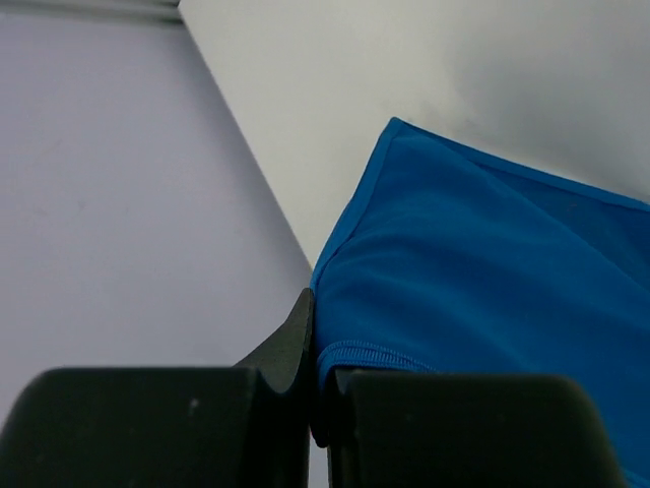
Q1. Find the distance between the point at (60, 138) and the camera.
A1. Roughly 42.0 cm.

Q2. Please report the distance between the lens and the point at (421, 463).
A2. The depth is 3.0 cm.

Q3. In terms of depth, which comes first from the camera: the point at (124, 281) or the point at (469, 191)?
A3. I'd say the point at (469, 191).

Q4. please estimate depth for the point at (484, 44)
A4. Depth: 30.1 cm.

